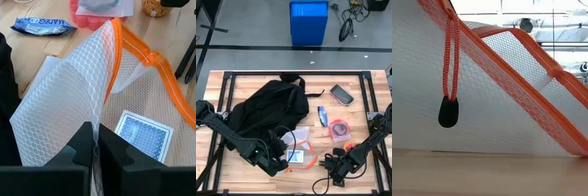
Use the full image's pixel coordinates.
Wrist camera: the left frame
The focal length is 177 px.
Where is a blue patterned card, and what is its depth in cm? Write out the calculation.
Position in the image: (143, 135)
Edges: (117, 125), (168, 145)
Size in pixels = √((168 - 117)² + (145 - 125)²) = 55 px
Real size ≈ 7.0 cm
Distance from the camera = focal length · real size / size in pixels = 177 · 7.0 / 55 = 22.5 cm
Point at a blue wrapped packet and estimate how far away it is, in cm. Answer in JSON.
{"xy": [42, 24], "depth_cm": 36.0}
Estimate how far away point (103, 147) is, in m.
0.079
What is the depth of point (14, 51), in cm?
34.4
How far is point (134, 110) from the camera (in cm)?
25.7
